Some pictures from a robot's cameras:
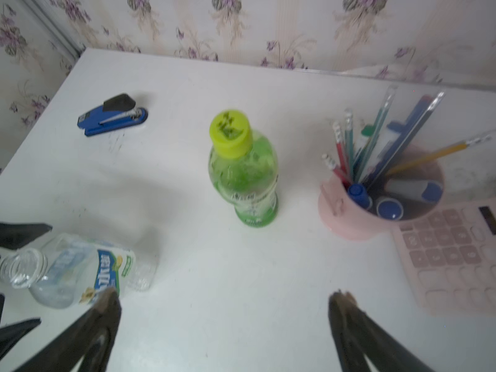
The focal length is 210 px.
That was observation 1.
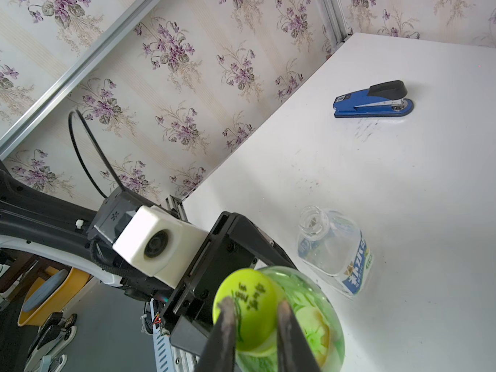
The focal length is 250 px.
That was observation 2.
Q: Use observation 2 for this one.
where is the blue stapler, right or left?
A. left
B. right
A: B.
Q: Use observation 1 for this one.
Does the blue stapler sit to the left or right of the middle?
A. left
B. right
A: A.
